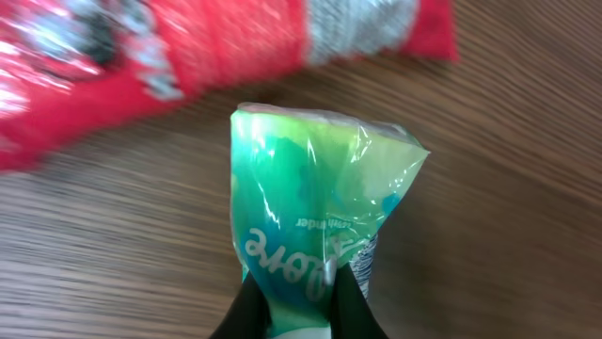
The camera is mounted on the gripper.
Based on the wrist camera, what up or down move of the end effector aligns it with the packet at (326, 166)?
up 3.9 cm

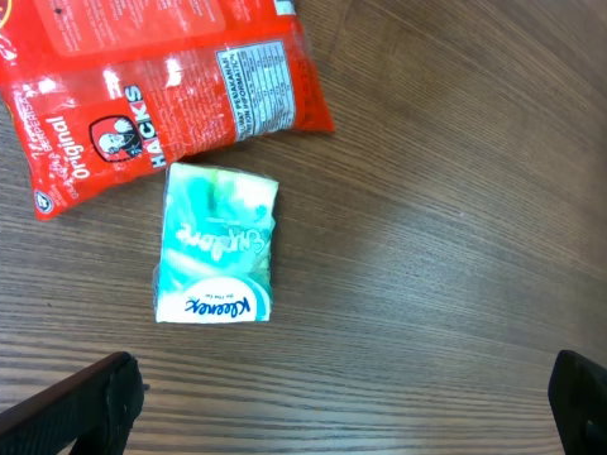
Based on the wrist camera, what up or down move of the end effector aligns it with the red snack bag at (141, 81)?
up 5.4 cm

